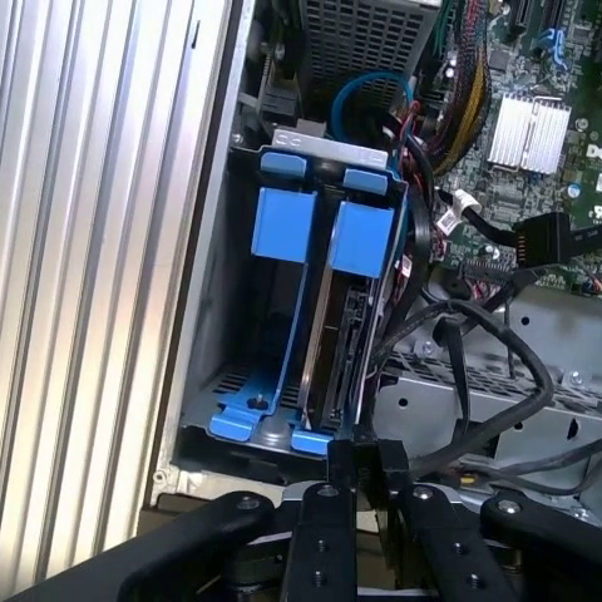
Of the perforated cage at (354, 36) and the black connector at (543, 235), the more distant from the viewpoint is the perforated cage.
